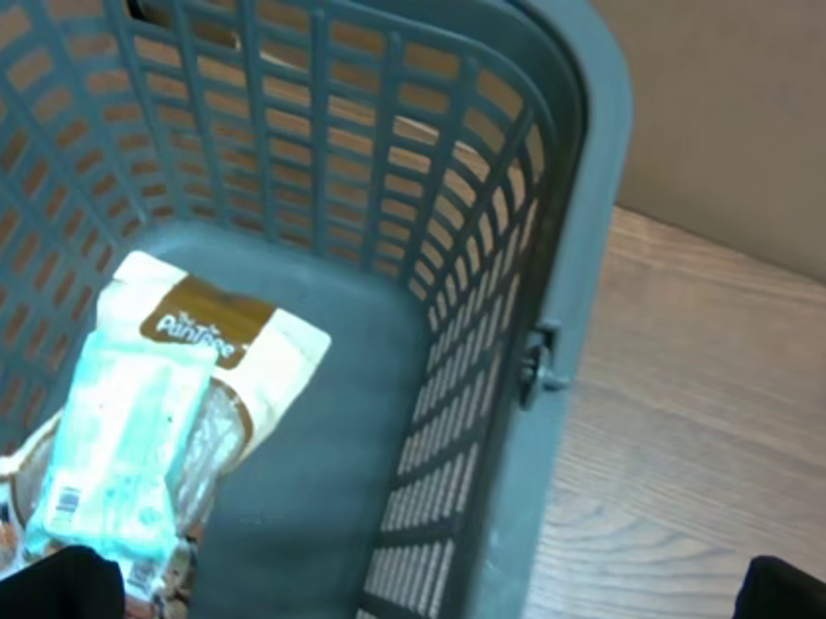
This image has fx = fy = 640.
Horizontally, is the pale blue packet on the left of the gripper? yes
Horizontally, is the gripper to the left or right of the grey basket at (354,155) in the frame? right
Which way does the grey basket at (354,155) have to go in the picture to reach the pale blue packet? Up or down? down
